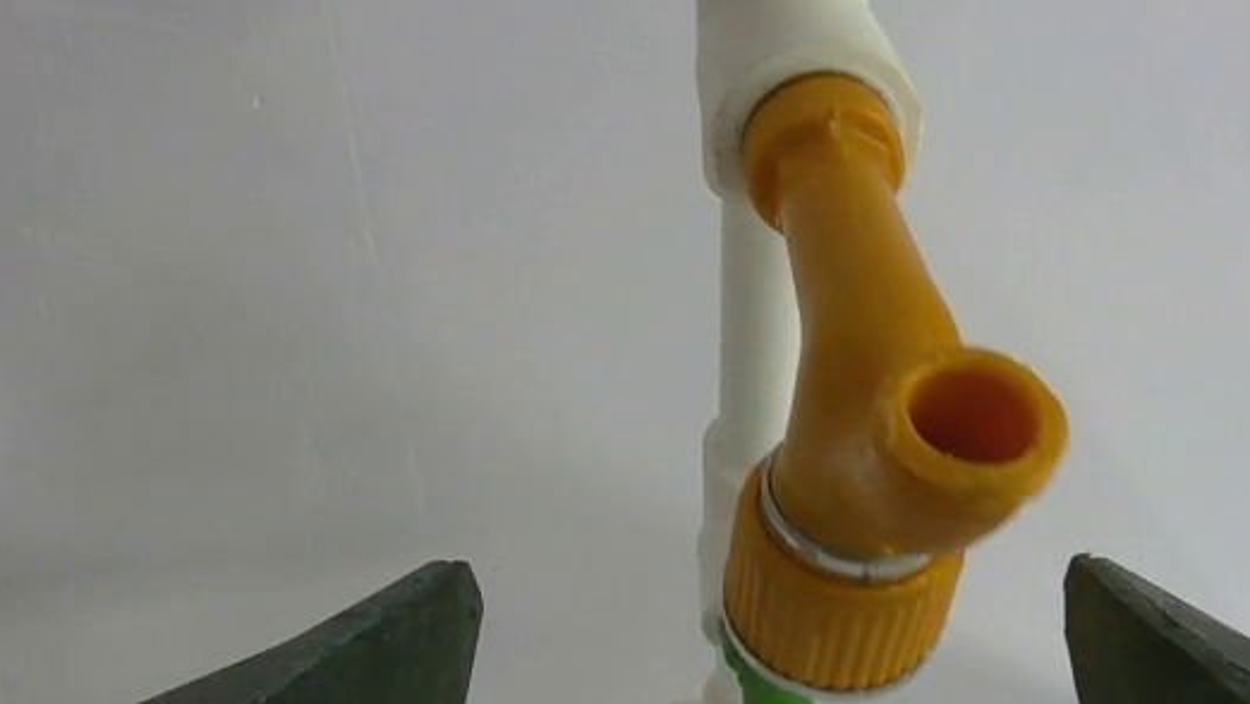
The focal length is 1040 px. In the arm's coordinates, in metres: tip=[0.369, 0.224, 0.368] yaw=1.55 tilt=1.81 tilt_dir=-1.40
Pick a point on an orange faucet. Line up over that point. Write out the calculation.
Orange faucet: at (920, 451)
Spot straight below the gripper: (767, 577)
Offset right in the image ~ 0.012 m
Offset up in the image ~ -0.030 m (measured parallel to the ground, though from here the point appears above the landing spot)
Image right, in the arm's axes = (cos(yaw), sin(yaw)) = (cos(1.55), sin(1.55)) = (0.021, 1.000)
Image up, in the arm's axes = (-sin(yaw), cos(yaw)) = (-1.000, 0.021)
Move = offset right * image right + offset up * image up = 0.012 * (0.021, 1.000) + (-0.030) * (-1.000, 0.021) = (0.030, 0.011) m
Goal = tip + move = (0.369, 0.224) + (0.030, 0.011) = (0.399, 0.235) m
Distance to move = sqrt(0.030**2 + 0.011**2) = 0.032 m
Lined up before moving (within 0.02 m)? 0.032 >= 0.02, so no
